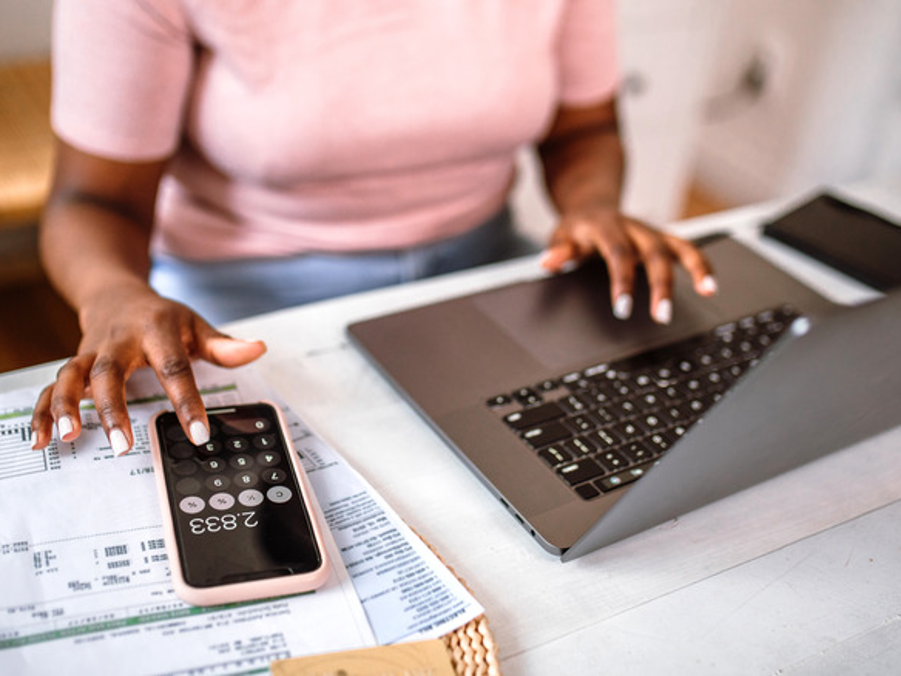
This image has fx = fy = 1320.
the pink phone case range from camera: 721 millimeters
